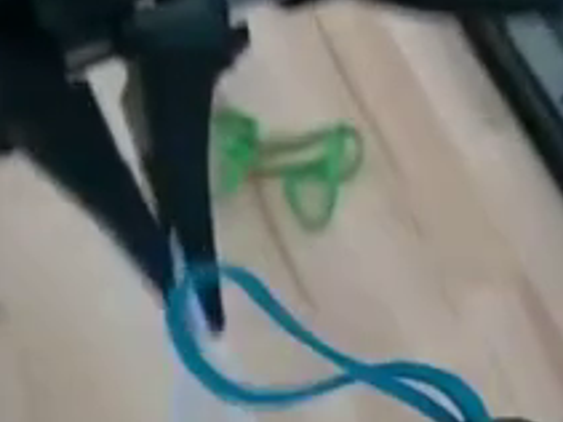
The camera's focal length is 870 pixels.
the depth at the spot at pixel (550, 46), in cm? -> 183.4 cm from the camera.
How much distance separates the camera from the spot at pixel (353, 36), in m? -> 0.558 m.
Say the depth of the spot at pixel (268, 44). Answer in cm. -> About 53.5 cm.
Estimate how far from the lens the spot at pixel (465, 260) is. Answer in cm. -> It's about 46.3 cm away.
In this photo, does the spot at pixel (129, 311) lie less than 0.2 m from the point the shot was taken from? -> No
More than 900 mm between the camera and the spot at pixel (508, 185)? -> No
